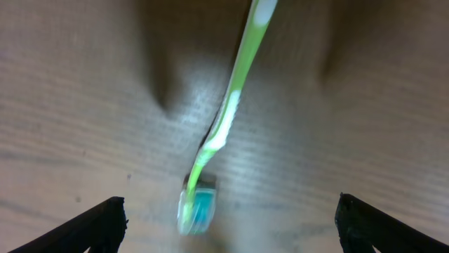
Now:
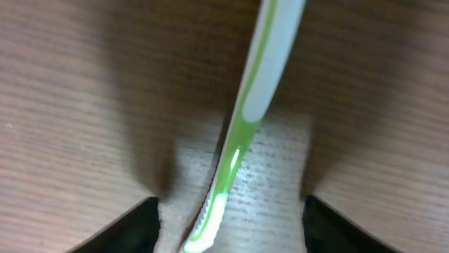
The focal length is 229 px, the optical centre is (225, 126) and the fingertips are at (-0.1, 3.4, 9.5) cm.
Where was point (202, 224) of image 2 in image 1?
[218, 123]
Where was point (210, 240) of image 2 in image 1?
[224, 138]
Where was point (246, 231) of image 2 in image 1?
[251, 140]
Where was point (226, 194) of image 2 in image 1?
[239, 91]
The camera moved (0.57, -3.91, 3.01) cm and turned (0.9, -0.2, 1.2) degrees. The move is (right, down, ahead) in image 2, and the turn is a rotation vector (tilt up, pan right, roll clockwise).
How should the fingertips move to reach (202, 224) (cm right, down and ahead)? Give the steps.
Same point in image 1: (218, 123)
Lens distortion: small
Without the rotation = (218, 123) rotated by (-0.9, 0.2, -1.2) degrees = (219, 127)
Disparity in y = 127 - 224 = -97 px
Pixels from centre = 127 - 126 = 1 px
Depth = (focal length · move down - pixels from centre · move ahead) / disparity = (229 · (-3.91) - 1 · 3.01) / (-97) = (-895.39 - 3.01) / (-97) = -898.4 / (-97) = 9.3 cm
Right of the camera = (x - centre x) · depth / focal length = (202 - 225) · 9.3 / 229 = -0.9 cm
Down from the camera = (y - centre y) · depth / focal length = (224 - 126) · 9.3 / 229 = 4.0 cm
From the fingertips = (right, down, depth) - fingertips = (-0.9, 4.0, 9.3) - (-0.1, 3.4, 9.5) = (-0.8, 0.6, -0.2) cm
Between the fingers? yes
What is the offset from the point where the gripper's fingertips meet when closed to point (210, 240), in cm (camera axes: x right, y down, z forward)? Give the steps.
Same point in image 1: (224, 138)
Lens distortion: small
Without the rotation = (224, 138) rotated by (-0.9, 0.2, -1.2) degrees = (225, 142)
Disparity in y = 142 - 240 = -98 px
Pixels from centre = 142 - 126 = 16 px
Depth = (focal length · move down - pixels from centre · move ahead) / disparity = (229 · (-3.91) - 16 · 3.01) / (-98) = (-895.39 - 48.16) / (-98) = -943.55 / (-98) = 9.6 cm
Right of the camera = (x - centre x) · depth / focal length = (210 - 225) · 9.6 / 229 = -0.6 cm
Down from the camera = (y - centre y) · depth / focal length = (240 - 126) · 9.6 / 229 = 4.8 cm
From the fingertips = (right, down, depth) - fingertips = (-0.6, 4.8, 9.6) - (-0.1, 3.4, 9.5) = (-0.5, 1.4, 0.1) cm
Between the fingers? maybe
